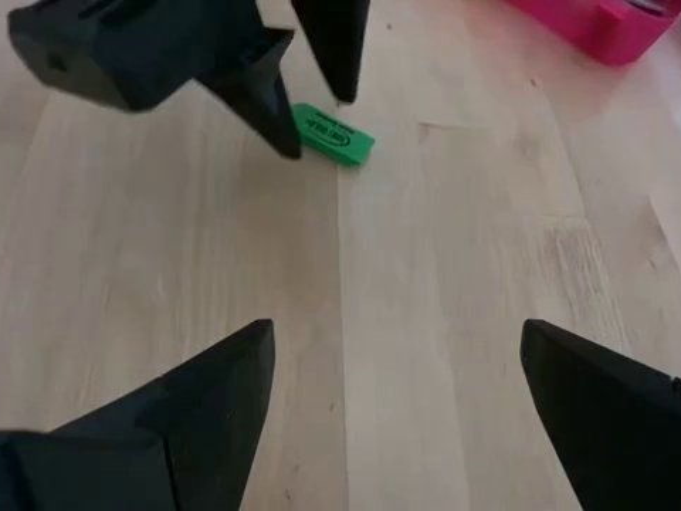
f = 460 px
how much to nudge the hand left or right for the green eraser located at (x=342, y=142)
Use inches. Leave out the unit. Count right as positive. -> -0.6
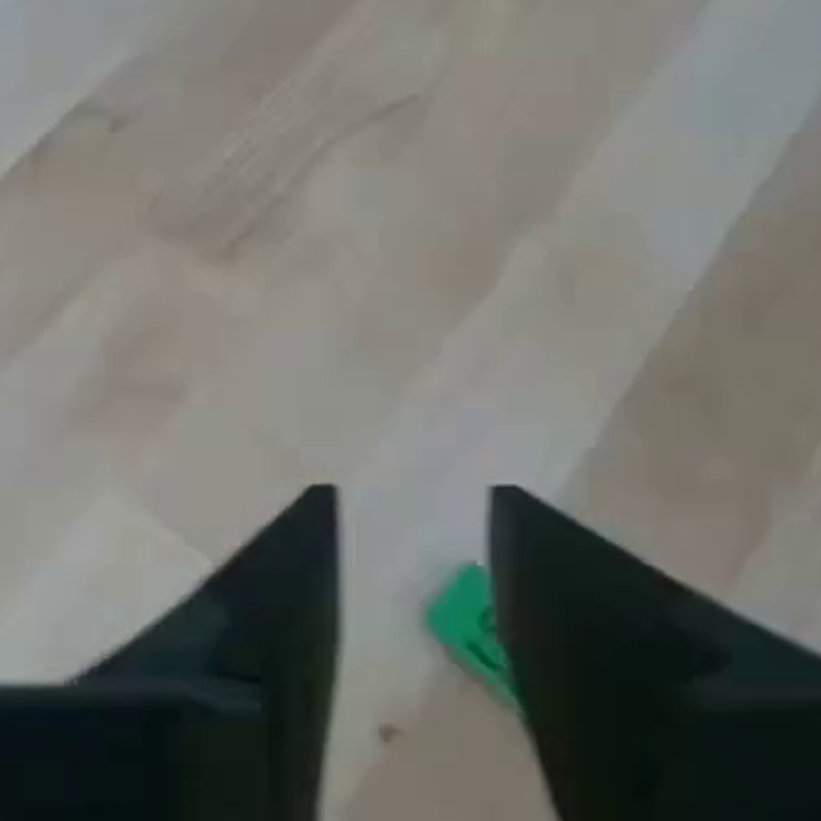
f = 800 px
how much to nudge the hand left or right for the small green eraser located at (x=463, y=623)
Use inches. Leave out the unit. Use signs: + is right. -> +0.7
